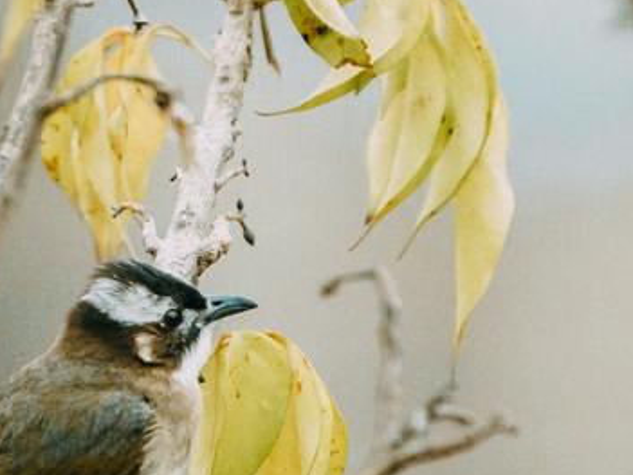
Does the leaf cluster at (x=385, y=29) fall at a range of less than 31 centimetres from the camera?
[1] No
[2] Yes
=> 1
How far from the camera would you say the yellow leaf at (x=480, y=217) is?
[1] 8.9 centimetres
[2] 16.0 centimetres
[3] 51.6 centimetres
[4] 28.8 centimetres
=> 3
